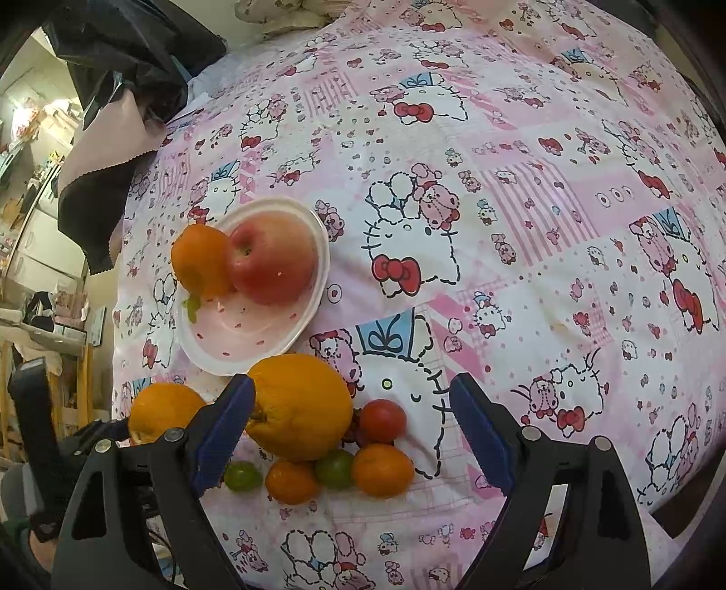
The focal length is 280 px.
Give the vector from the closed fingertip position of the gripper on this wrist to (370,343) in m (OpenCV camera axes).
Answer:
(0.015, -0.002, 0.100)

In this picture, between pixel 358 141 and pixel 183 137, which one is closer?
pixel 358 141

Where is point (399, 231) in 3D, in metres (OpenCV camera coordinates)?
(0.044, -0.065, 0.250)

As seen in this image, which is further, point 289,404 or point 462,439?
point 462,439

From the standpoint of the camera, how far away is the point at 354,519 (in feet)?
0.570

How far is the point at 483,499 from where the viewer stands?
152mm

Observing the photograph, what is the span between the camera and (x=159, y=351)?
294 millimetres

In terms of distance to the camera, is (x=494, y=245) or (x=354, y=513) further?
(x=494, y=245)

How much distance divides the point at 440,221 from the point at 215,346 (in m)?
0.256

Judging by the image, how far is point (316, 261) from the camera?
0.253 metres

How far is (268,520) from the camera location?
7.54 inches

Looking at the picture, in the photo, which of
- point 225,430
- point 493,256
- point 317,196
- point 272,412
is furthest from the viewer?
point 317,196

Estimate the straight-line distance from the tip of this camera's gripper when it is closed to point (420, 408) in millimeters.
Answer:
95

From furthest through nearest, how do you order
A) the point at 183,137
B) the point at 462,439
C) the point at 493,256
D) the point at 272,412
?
1. the point at 183,137
2. the point at 493,256
3. the point at 462,439
4. the point at 272,412

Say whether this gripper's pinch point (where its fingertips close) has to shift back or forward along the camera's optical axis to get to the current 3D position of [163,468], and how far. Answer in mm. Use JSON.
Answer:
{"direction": "back", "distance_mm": 75}

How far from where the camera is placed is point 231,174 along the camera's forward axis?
369 millimetres

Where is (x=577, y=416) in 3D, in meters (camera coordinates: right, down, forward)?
(0.164, 0.083, 0.140)

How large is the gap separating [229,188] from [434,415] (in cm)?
38.5

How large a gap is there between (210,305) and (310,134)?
265 mm

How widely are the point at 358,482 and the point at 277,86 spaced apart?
62.5 cm

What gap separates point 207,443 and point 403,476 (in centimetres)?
14.0

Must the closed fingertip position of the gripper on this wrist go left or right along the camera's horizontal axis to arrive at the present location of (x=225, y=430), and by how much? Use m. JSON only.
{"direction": "left", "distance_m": 0.044}

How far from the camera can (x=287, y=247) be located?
0.226 meters

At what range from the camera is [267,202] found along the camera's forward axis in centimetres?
29.8

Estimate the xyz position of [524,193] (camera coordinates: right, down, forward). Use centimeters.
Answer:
(15.8, -9.9, 20.7)

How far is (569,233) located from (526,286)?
0.216 ft

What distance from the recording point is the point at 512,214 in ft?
0.683
